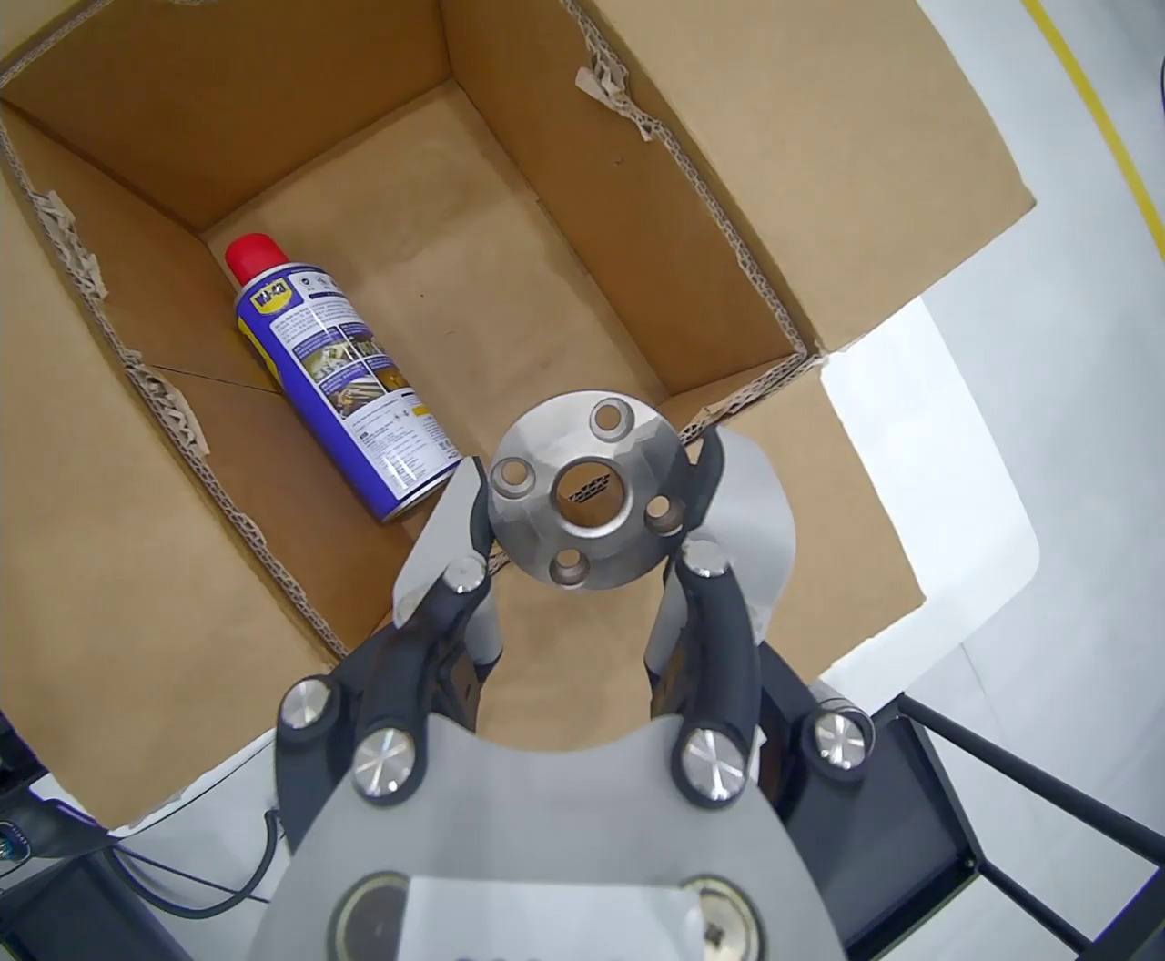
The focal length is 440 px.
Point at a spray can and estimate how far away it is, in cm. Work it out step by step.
Position in the image: (339, 382)
Endpoints: (288, 399), (375, 336)
Apparent size = sqrt((375 - 288)**2 + (399 - 336)**2) = 107 px
Actual size ~ 6.2 cm
Distance = focal length * actual size / apparent size = 440 * 6.2 / 107 = 25.5 cm
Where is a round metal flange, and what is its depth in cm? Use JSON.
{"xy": [630, 556], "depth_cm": 11.3}
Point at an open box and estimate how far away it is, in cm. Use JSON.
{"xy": [271, 93], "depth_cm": 23.9}
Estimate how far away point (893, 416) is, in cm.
35.4
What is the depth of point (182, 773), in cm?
15.5
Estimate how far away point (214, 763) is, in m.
0.156
